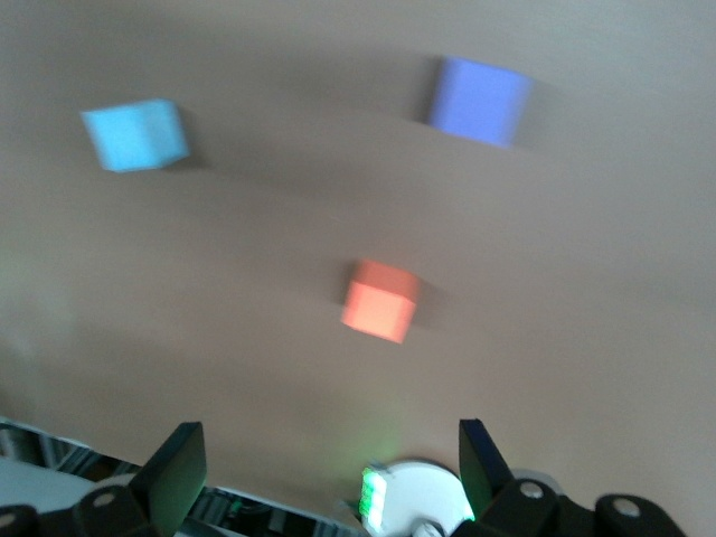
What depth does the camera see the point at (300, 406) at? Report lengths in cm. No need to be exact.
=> It's about 68 cm away.
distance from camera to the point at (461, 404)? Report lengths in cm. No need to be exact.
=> Close to 61 cm.
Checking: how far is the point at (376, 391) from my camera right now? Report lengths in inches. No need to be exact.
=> That's 25 in.
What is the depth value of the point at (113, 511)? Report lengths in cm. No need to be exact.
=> The camera is 10 cm from the point at (113, 511).
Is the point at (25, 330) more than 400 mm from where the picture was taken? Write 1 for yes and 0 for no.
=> 1
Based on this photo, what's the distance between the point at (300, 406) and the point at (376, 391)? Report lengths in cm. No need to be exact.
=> approx 13 cm
